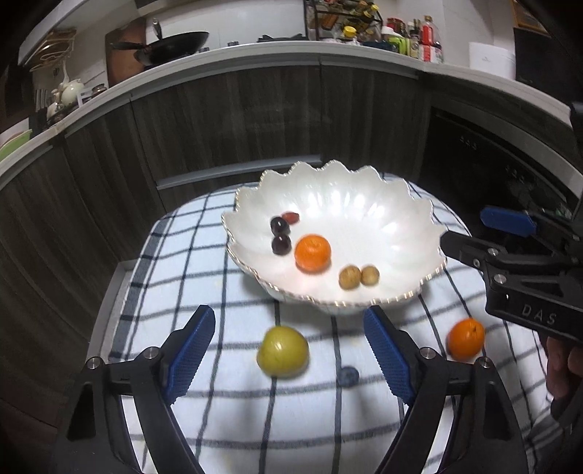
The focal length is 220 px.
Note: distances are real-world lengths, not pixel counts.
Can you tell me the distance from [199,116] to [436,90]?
77.6cm

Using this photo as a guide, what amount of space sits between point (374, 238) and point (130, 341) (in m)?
0.364

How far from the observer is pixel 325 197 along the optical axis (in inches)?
14.70

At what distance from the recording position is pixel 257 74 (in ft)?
1.606

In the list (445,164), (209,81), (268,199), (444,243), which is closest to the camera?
(444,243)

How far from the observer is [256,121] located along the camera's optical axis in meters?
0.596

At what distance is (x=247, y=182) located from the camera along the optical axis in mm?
726

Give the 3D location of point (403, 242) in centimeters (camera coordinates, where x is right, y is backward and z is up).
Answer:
(16.5, -28.9, 0.9)

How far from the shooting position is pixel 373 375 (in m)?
0.181

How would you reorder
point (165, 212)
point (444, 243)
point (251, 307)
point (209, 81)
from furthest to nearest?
point (165, 212) → point (209, 81) → point (251, 307) → point (444, 243)

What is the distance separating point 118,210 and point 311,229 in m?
0.808

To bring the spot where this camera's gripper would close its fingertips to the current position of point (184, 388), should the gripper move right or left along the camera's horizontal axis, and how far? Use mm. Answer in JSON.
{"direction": "left", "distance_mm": 41}

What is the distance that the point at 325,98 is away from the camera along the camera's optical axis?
565 mm

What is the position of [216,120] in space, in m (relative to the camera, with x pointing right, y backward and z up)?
(-0.217, -0.569, 0.385)

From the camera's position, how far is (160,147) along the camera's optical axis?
58.5 centimetres

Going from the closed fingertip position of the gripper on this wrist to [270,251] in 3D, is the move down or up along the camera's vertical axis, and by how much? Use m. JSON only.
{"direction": "up", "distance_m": 0.031}

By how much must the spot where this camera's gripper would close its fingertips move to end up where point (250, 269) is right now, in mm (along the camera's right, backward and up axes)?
(-36, -84, 15)

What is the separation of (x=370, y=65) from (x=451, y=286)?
664mm

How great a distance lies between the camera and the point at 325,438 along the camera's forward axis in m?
0.139

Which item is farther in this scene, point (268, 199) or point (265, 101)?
point (265, 101)

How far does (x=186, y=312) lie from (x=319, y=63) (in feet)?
2.277

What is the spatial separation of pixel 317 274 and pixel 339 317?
6.2cm

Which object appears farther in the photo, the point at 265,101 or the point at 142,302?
the point at 265,101

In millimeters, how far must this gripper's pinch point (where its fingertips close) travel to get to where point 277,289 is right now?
53

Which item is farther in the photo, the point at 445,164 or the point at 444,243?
the point at 445,164

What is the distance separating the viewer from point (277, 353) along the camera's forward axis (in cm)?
16.8

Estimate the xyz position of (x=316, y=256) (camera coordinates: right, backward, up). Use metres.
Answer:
(0.032, -0.257, -0.009)
